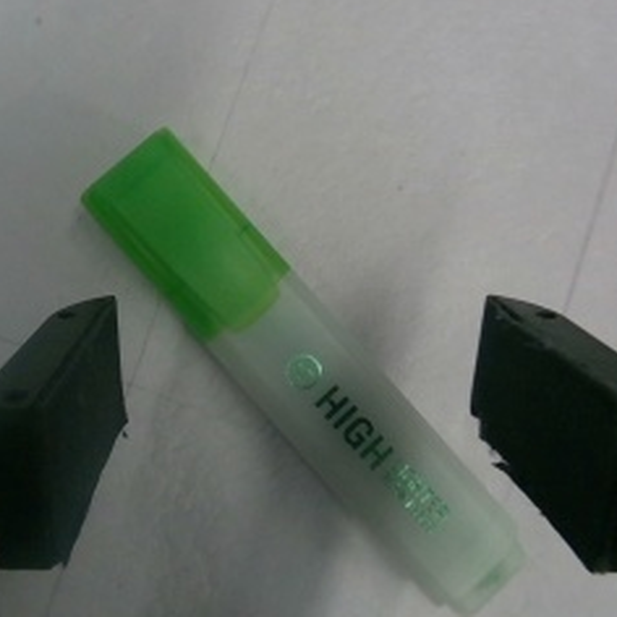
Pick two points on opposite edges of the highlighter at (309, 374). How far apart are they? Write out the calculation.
Real size ≈ 2.3 cm
Edges: (264, 414), (349, 340)
Size in the image = √((349 - 264)² + (414 - 340)²) = 113 px
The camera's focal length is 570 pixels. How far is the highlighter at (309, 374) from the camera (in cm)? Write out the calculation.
Depth = focal length × real size / size in the image = 570 × 2.3 / 113 = 11.6 cm
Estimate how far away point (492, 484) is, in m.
0.134
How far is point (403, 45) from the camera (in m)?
0.134
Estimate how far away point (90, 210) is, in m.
0.117
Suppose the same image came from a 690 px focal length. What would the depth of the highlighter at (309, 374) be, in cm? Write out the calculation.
Depth = focal length × real size / size in the image = 690 × 2.3 / 113 = 14.0 cm
